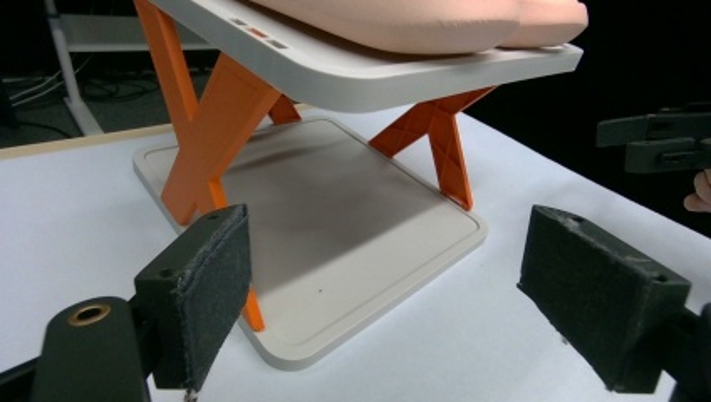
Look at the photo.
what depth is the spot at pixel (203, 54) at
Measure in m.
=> 2.193 m
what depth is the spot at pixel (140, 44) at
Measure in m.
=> 1.707 m
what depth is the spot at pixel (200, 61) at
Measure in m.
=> 2.202 m
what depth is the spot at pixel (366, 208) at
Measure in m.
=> 0.337 m
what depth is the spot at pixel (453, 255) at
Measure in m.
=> 0.305 m
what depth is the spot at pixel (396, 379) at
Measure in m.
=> 0.222 m
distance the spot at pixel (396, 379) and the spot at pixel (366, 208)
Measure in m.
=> 0.155 m
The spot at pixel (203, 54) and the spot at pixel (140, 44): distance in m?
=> 0.518 m
